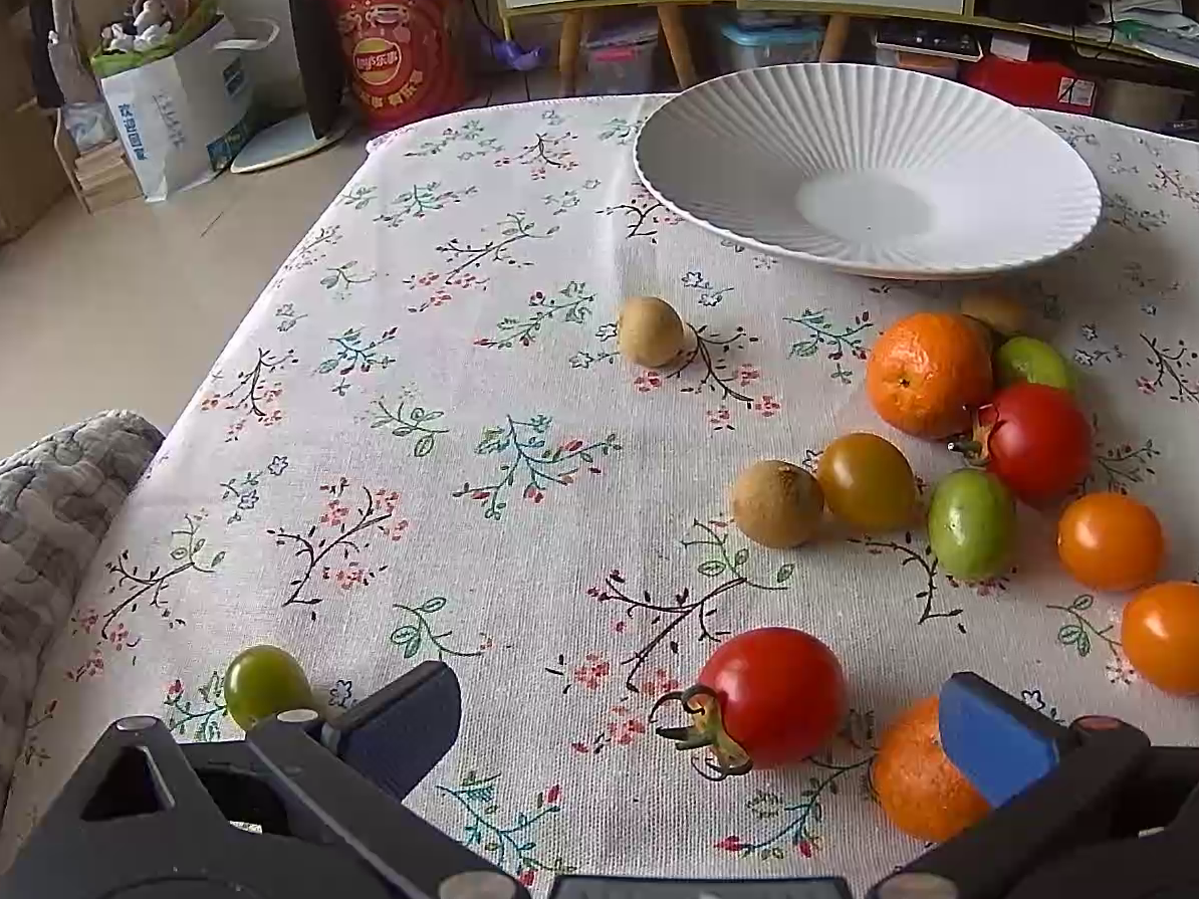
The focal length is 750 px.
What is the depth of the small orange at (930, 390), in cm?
24.4
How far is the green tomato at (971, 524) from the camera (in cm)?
22.1
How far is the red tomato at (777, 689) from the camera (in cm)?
17.5
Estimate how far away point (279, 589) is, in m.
0.22
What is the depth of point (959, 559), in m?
0.20
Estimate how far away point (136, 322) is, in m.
0.92
